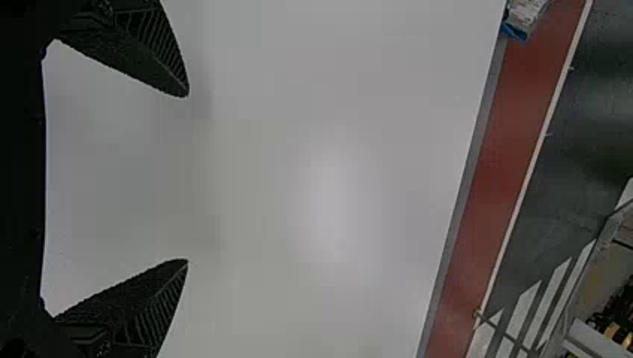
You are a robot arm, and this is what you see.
between the spot at pixel x=518, y=60 and the spot at pixel x=167, y=214 which is further from camera

spot at pixel x=518, y=60

Work out which of the spot at pixel x=170, y=225 and the spot at pixel x=566, y=172 is closer to the camera.

spot at pixel x=170, y=225

From where this photo was taken, how far away is the spot at pixel x=617, y=334? (in millimetres) Number only.

5940

